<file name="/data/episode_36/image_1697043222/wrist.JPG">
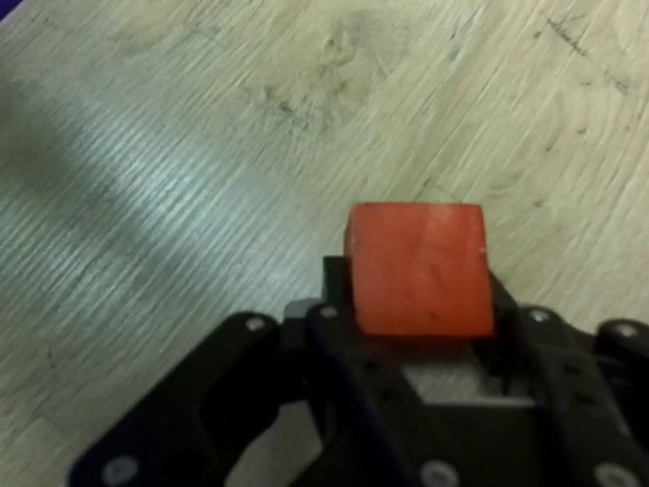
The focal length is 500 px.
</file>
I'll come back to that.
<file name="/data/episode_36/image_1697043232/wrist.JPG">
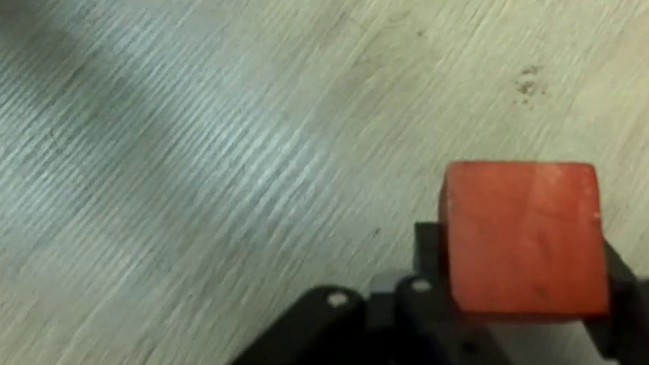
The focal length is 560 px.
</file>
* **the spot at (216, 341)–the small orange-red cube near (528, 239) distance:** 19 centimeters
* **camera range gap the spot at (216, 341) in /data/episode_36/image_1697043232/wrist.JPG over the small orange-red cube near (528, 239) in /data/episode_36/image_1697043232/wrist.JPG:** 14 centimeters
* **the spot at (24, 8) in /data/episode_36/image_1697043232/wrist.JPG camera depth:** 31 centimeters
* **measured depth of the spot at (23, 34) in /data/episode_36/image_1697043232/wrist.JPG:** 31 centimeters
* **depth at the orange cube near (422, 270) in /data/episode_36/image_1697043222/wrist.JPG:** 14 centimeters
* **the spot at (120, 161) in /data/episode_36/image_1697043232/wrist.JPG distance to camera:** 30 centimeters
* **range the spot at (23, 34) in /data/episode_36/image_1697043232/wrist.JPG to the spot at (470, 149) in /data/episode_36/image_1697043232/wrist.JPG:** 23 centimeters
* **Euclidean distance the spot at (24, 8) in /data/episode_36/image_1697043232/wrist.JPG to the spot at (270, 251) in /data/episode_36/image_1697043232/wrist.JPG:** 18 centimeters
